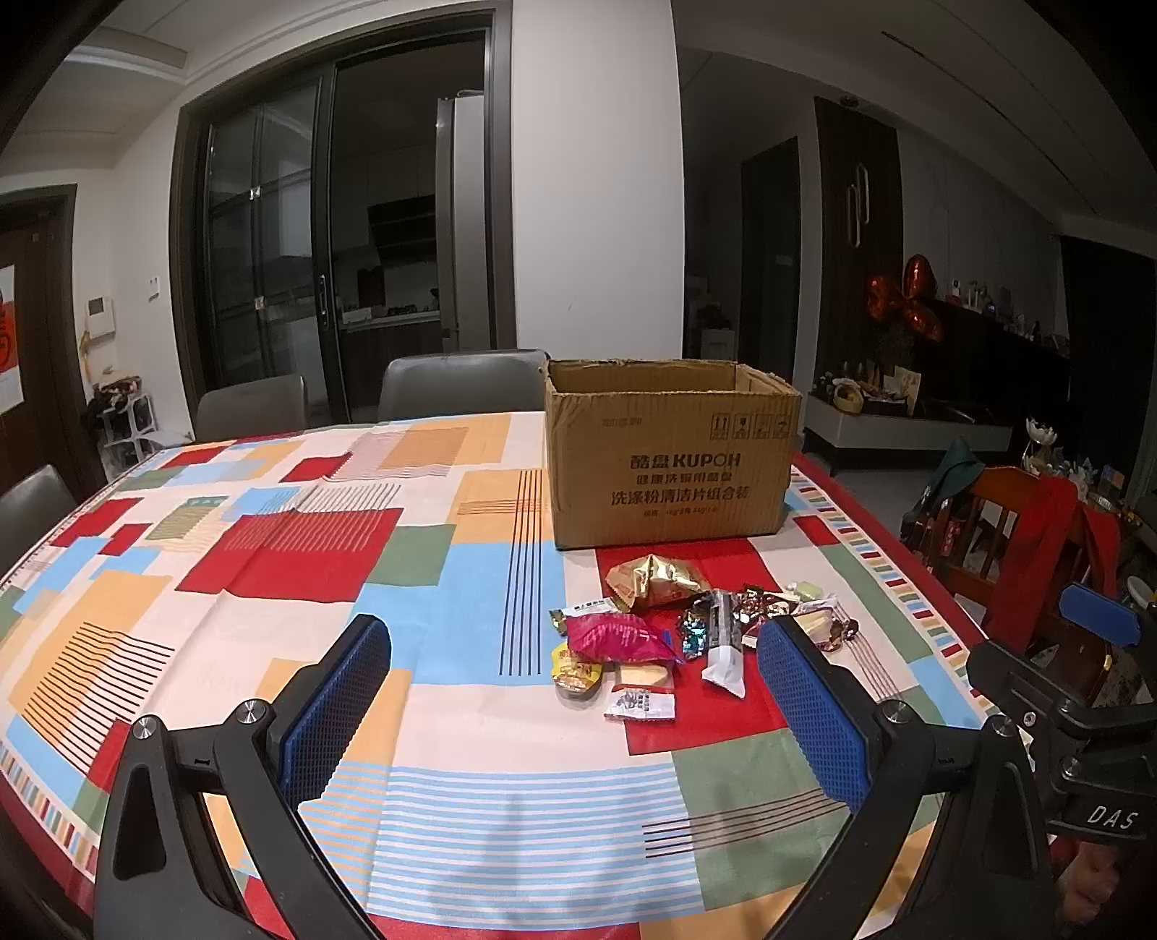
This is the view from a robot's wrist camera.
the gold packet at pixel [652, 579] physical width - 40 mm
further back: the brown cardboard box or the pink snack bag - the brown cardboard box
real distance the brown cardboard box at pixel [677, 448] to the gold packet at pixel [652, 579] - 118 mm
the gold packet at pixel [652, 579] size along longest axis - 68 mm
